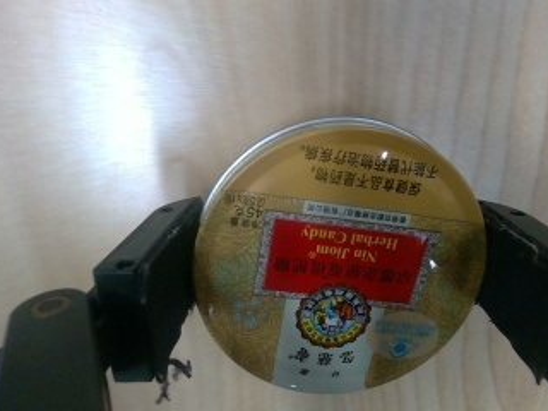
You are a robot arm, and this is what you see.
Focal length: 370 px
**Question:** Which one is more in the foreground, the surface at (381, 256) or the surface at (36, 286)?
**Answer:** the surface at (381, 256)

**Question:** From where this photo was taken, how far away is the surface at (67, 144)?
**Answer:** 10.5 cm

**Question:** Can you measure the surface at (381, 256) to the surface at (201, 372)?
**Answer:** 8.7 cm

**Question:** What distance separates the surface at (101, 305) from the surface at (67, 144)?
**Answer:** 5.7 cm

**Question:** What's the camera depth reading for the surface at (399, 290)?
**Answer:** 8.2 cm

